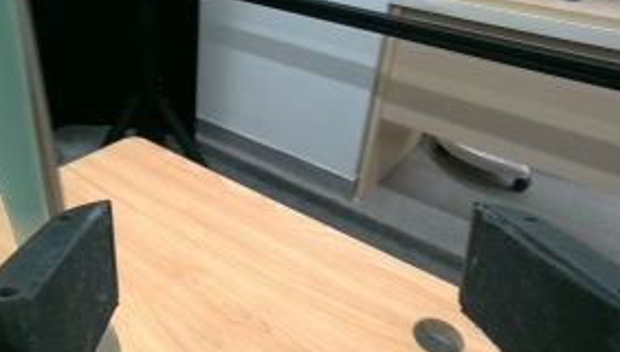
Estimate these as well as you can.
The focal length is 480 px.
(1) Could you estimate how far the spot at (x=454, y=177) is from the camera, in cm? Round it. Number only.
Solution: 202
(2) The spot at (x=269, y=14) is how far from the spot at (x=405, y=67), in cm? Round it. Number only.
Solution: 51
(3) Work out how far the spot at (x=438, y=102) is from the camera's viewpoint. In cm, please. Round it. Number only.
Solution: 153
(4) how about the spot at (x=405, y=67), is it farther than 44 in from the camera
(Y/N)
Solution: Y
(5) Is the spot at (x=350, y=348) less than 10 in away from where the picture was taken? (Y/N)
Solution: N
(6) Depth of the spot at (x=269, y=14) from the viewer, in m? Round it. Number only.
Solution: 1.67
